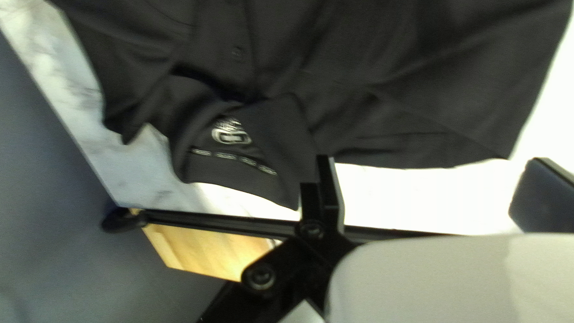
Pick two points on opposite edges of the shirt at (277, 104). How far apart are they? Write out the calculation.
Actual size ≈ 41.4 cm
Opposite edges: (105, 104), (533, 104)
Apparent size = 533 − 105 = 428 px
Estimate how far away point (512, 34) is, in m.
0.192
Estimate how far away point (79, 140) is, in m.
0.494
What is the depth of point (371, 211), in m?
0.330
